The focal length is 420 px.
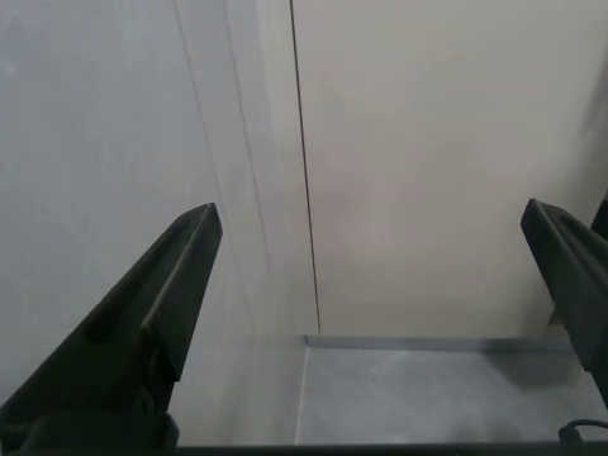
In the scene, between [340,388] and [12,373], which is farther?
[340,388]

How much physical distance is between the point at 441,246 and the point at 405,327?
7.08 inches

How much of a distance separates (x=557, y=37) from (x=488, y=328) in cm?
45.9

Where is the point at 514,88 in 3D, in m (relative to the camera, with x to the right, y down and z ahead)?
(0.229, -0.152, 0.429)

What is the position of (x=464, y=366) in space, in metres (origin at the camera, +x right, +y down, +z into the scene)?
(0.306, 0.266, 0.762)

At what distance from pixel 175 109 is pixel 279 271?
12.89 inches

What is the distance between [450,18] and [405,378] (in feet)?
2.014

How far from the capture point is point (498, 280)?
59.9 cm

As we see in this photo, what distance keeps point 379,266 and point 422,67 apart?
0.284m

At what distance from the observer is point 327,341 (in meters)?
0.786

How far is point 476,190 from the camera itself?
509 mm

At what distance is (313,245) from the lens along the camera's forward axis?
0.584m

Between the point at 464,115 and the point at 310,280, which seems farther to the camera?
the point at 310,280

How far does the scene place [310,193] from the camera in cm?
53.2

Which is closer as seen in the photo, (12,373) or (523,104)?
(12,373)

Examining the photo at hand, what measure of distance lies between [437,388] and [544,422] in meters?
0.186

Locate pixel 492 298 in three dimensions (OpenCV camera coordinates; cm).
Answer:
(29.6, 11.0, 62.4)

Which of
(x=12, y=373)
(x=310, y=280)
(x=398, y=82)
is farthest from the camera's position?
(x=310, y=280)

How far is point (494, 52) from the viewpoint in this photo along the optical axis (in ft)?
1.341

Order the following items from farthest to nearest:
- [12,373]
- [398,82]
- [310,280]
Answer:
[310,280], [398,82], [12,373]

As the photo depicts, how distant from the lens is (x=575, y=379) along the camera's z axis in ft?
2.333

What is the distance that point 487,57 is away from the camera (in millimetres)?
413

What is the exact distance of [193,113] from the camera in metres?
0.250
